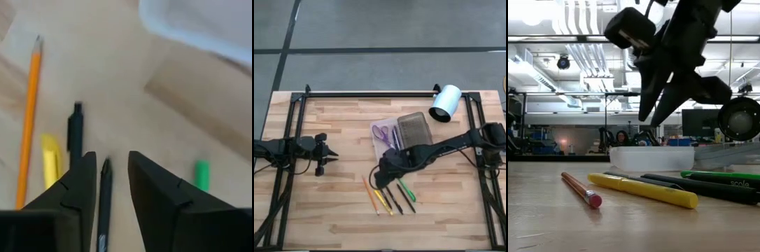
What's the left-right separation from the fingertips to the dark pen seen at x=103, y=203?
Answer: 0.3 cm to the left
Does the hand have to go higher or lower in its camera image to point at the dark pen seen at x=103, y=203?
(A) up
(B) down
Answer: (B) down
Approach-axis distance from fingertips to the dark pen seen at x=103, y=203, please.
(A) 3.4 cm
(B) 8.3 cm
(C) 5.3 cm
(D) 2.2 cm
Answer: (C) 5.3 cm
